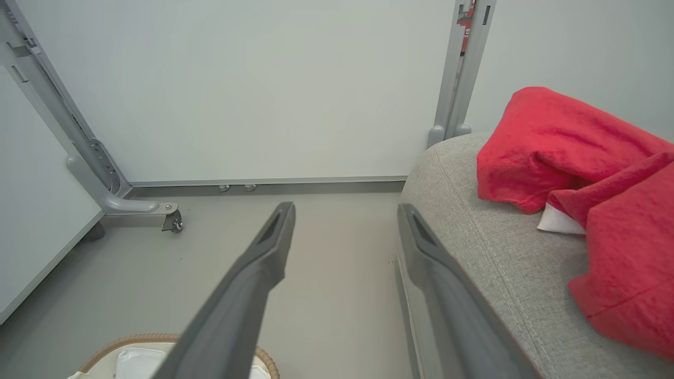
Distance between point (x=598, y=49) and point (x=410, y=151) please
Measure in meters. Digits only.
0.469
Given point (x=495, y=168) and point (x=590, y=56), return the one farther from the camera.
point (x=590, y=56)
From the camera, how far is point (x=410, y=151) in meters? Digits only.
0.721
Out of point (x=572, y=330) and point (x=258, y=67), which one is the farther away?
point (x=258, y=67)
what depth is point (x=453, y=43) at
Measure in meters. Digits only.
0.560
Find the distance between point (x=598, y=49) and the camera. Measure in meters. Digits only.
0.548
